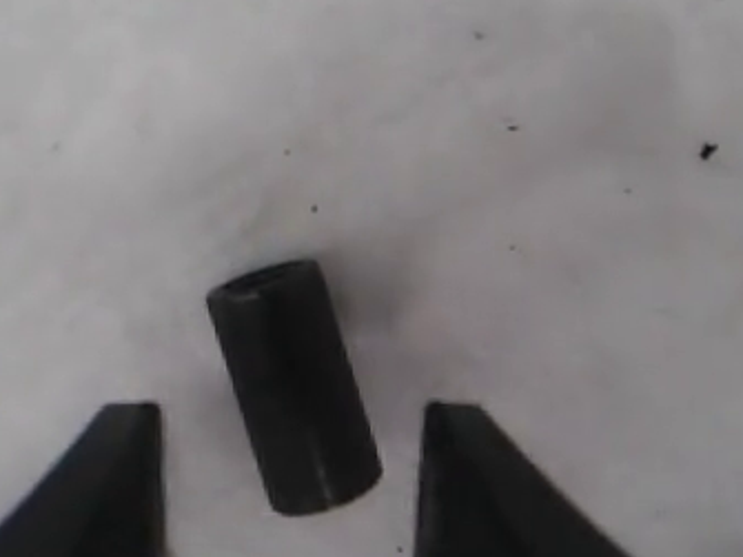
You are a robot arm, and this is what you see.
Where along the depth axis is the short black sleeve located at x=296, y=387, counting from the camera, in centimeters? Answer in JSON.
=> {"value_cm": 16.2}
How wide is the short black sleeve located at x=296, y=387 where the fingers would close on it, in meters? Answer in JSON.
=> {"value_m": 0.018}
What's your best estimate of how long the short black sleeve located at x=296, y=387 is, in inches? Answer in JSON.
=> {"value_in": 1.5}
